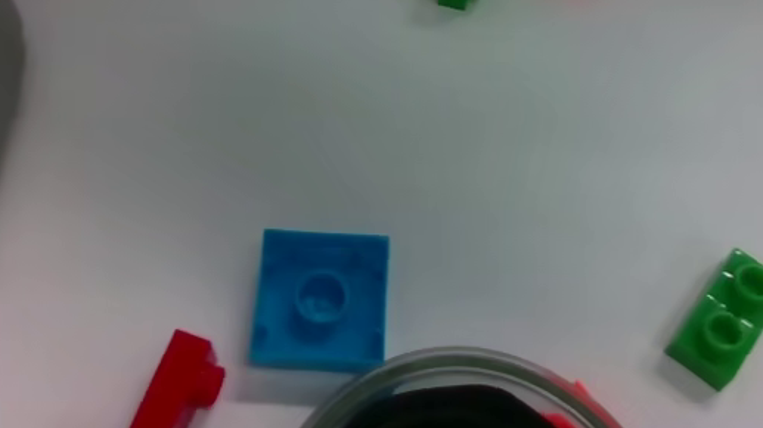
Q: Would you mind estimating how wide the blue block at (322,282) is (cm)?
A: About 3.1 centimeters across.
